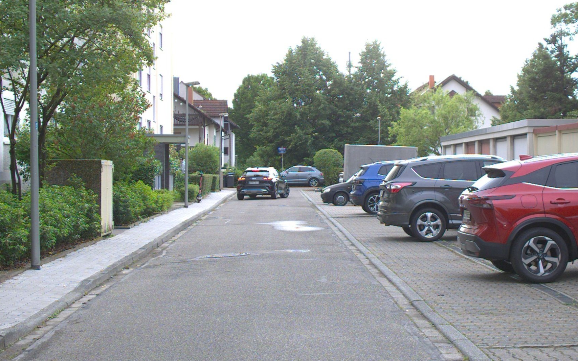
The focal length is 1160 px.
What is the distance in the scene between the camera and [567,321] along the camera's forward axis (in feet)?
36.9

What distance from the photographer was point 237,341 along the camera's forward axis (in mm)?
9722

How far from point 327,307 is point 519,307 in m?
2.08

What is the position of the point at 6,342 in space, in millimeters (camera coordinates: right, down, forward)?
(-2370, 1349, 9713)

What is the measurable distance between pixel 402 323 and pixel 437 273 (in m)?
5.27

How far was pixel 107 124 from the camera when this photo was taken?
27.4m

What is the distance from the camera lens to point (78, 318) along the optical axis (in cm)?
1174

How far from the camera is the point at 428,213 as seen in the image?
22971 millimetres

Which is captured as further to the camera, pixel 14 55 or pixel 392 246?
pixel 392 246

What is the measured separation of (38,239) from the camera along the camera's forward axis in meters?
16.4

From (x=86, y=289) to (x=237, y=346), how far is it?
4.80 metres

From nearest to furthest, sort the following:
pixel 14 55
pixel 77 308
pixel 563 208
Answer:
pixel 77 308
pixel 563 208
pixel 14 55

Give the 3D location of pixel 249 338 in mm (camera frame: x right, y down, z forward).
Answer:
(-343, 1353, 10004)

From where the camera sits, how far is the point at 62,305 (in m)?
12.5

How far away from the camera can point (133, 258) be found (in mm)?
18162

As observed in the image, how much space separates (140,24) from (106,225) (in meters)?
4.39

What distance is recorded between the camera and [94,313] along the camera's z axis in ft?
39.3

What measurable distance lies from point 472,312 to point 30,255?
7.22 metres

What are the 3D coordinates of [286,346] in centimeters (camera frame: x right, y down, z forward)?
(-2, 136, 955)

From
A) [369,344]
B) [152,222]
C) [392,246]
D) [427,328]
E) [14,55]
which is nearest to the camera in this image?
[369,344]

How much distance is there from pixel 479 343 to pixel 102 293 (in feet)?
19.0

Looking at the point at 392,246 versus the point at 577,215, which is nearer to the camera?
the point at 577,215

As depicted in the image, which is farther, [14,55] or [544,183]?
[14,55]
